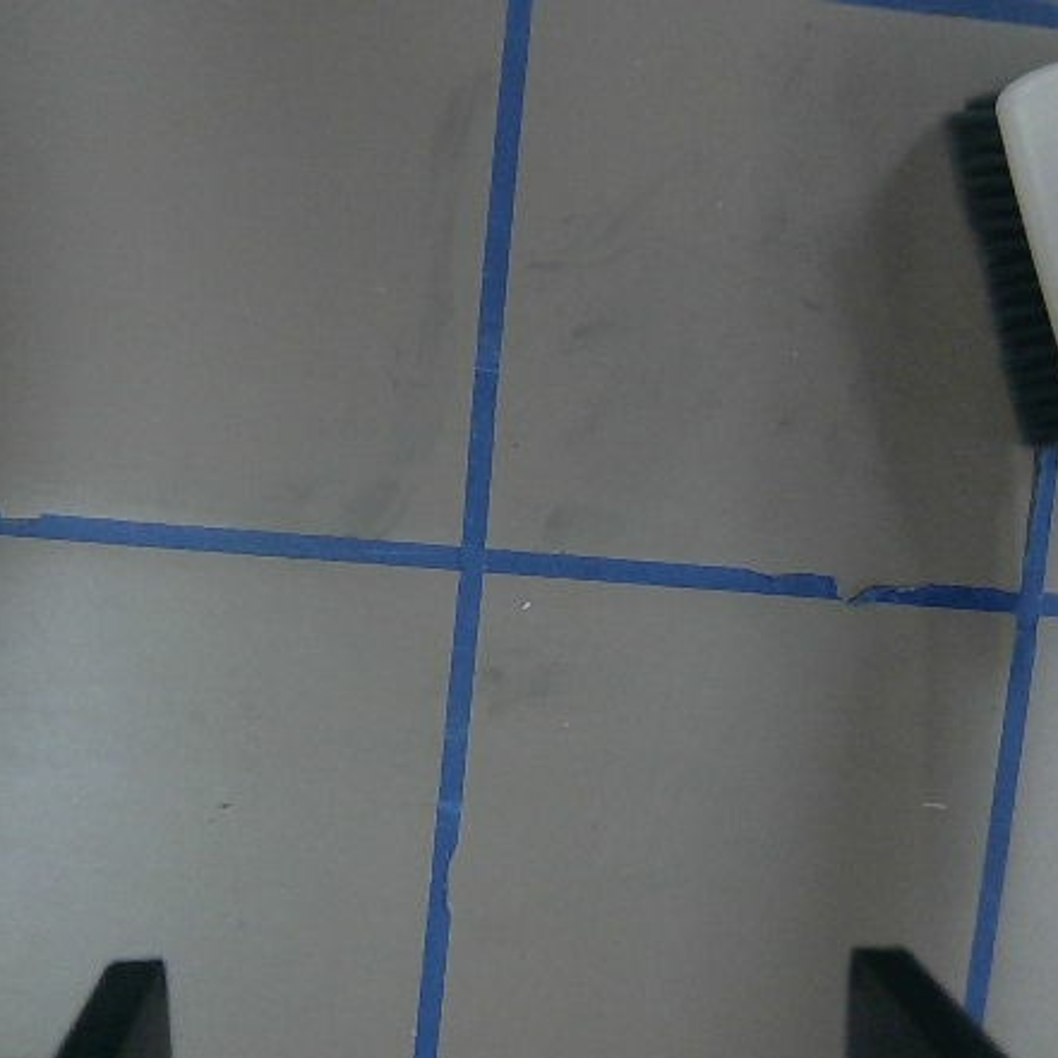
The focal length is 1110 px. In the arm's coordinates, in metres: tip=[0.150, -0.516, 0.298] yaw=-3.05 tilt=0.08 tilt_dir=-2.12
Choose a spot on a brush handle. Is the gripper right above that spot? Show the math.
Brush handle: pixel (1052, 113)
Where the gripper would land: (417, 697)
Gap right in the image ≈ 0.231 m
Gap up in the image ≈ 0.218 m
Image right, in the arm's axes = (cos(yaw), sin(yaw)) = (cos(-3.05), sin(-3.05)) = (-0.996, -0.091)
Image up, in the arm's axes = (-sin(yaw), cos(yaw)) = (0.091, -0.996)
Move = gap right · image right + gap up · image up = 0.231 · (-0.996, -0.091) + 0.218 · (0.091, -0.996) = (-0.210, -0.238) m
Target = tip + move = (0.150, -0.516) + (-0.210, -0.238) = (-0.060, -0.754) m
Length of the move = √((-0.210)² + (-0.238)²) = 0.317 m
Lined up (within 0.02 m)? 0.317 ≥ 0.02, so no
